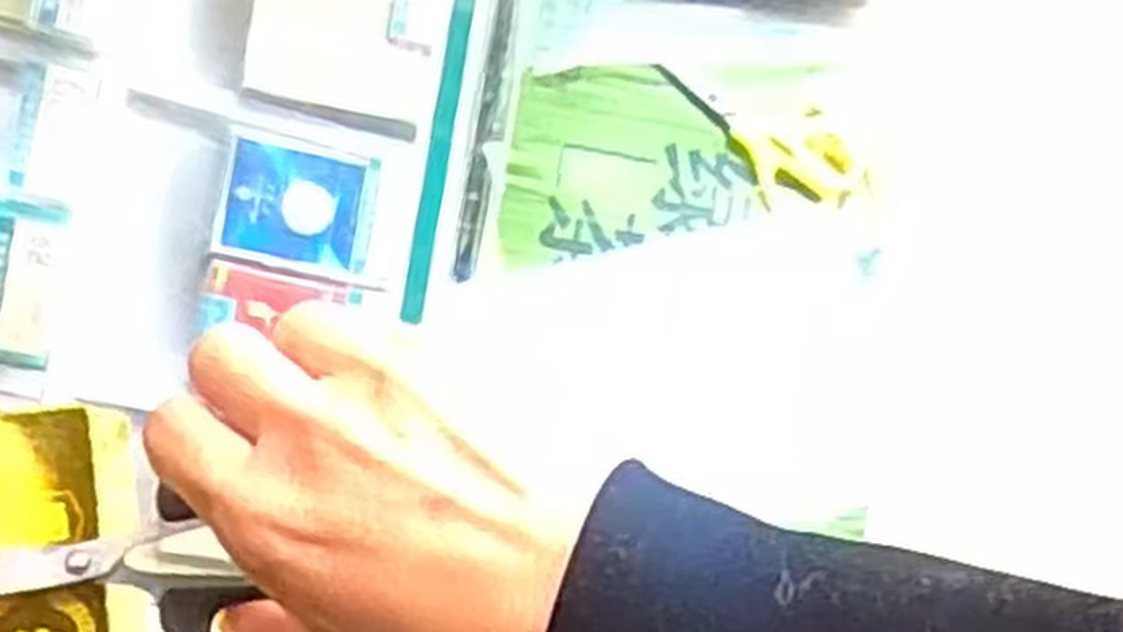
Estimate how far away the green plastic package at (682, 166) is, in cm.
61.5
